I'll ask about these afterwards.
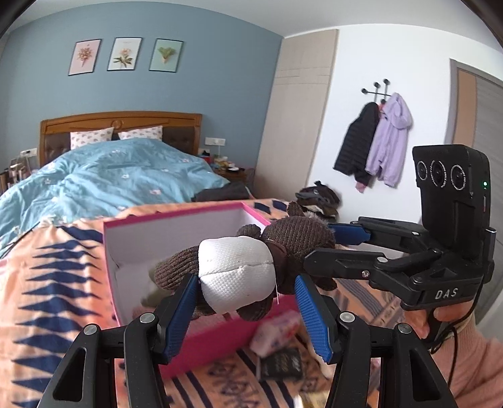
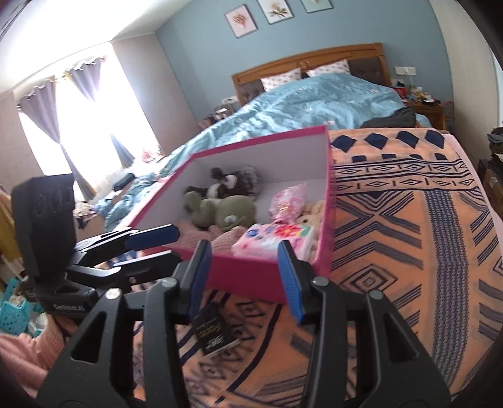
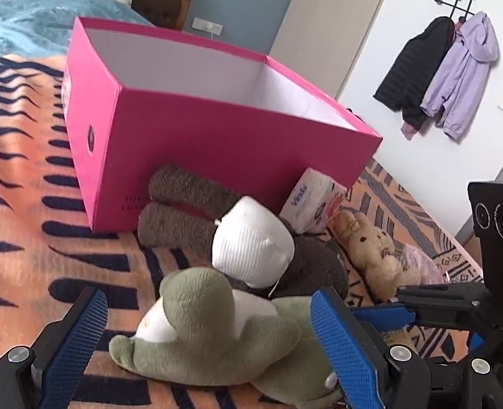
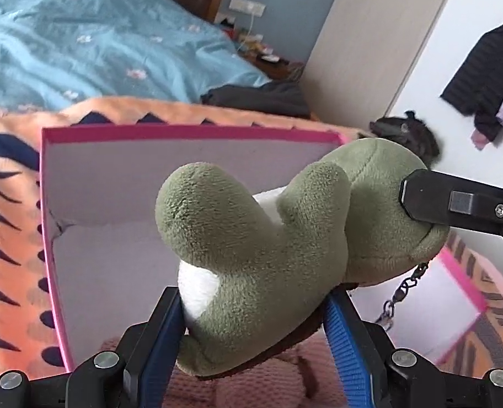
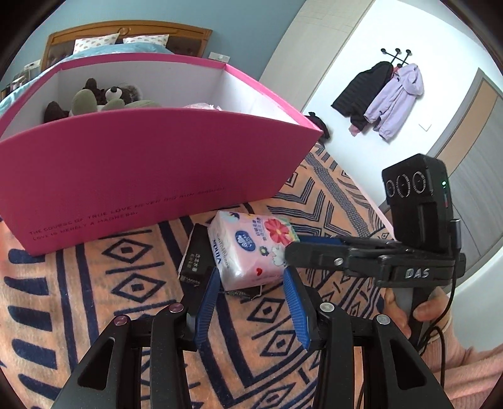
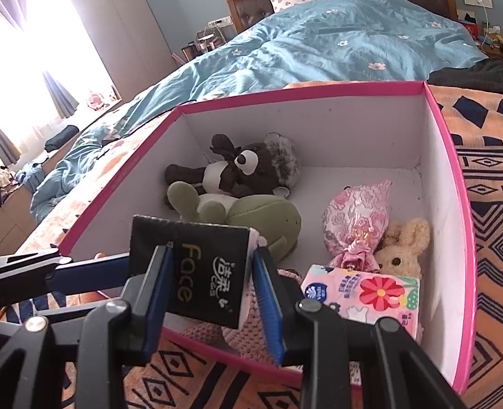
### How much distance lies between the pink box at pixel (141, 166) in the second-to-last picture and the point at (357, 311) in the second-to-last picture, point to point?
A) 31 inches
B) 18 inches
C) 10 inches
C

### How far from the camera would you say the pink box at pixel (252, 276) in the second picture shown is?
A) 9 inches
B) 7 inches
B

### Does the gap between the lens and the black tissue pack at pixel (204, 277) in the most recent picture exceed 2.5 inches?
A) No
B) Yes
B

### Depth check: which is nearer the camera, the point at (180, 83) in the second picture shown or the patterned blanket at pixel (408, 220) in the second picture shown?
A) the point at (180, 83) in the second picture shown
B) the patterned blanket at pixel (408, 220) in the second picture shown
B

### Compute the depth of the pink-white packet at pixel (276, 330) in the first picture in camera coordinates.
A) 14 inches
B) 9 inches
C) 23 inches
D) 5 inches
B

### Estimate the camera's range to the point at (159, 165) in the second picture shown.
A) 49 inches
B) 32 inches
A

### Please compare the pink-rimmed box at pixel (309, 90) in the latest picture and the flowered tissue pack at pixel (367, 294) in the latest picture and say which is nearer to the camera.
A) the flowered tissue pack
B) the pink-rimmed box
A

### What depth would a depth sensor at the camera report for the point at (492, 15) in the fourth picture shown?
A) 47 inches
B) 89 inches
A

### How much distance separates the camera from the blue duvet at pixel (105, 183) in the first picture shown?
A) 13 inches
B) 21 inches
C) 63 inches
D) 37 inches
D

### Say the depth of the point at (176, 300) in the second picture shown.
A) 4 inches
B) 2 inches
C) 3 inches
C

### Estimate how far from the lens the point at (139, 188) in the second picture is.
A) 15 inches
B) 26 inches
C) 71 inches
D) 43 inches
D

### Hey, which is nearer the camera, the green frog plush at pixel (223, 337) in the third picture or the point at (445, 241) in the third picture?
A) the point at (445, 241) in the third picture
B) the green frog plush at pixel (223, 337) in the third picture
B

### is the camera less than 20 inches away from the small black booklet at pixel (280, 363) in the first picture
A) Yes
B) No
A

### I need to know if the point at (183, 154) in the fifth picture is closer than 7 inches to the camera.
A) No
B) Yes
B

